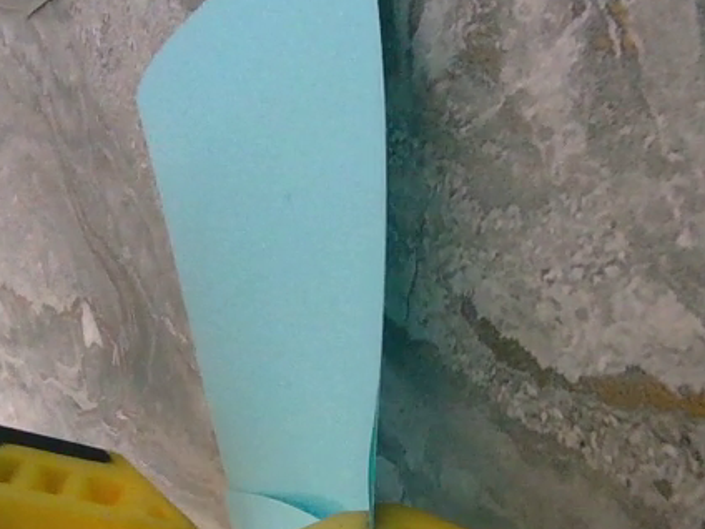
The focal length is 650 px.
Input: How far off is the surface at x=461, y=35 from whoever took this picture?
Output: 90 millimetres
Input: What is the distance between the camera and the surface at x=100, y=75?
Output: 200 millimetres
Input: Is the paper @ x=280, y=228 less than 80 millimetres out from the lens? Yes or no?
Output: No
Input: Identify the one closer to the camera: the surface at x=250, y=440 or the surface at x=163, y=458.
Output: The surface at x=250, y=440
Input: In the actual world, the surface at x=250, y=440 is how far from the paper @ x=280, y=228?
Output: 55 millimetres
